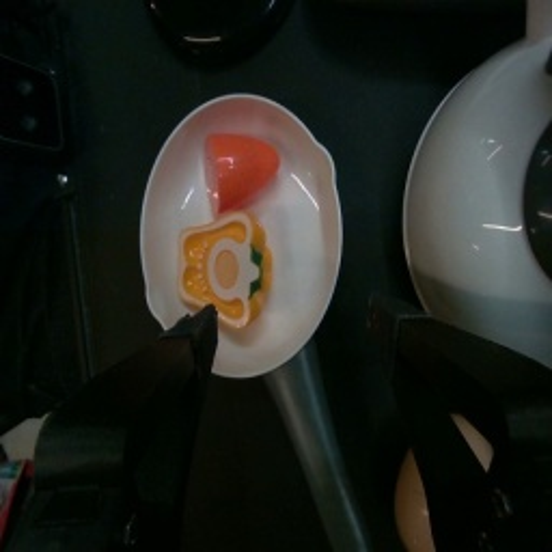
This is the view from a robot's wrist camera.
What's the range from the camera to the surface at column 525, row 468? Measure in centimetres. 7.0
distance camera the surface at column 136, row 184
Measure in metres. 0.223
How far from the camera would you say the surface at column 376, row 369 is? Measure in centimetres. 19.2
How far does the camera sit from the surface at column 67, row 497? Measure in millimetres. 70
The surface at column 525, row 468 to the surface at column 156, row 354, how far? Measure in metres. 0.094
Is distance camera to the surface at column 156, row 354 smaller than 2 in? no
